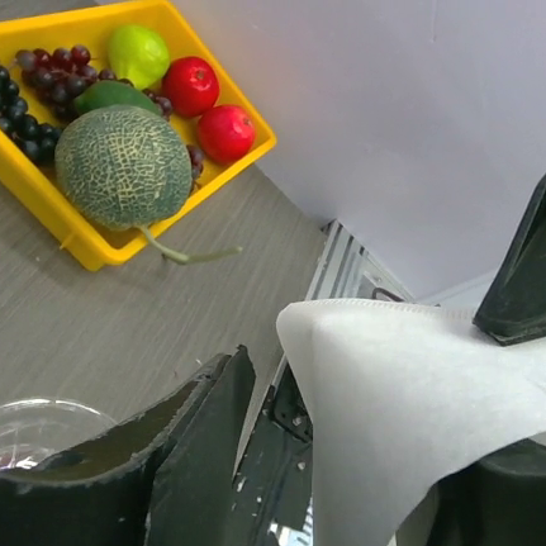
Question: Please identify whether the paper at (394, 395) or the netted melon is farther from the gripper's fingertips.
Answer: netted melon

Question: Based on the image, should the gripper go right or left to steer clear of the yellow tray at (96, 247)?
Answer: right

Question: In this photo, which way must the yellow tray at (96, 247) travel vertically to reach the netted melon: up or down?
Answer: up

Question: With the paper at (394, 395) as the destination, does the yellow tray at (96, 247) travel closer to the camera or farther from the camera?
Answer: closer

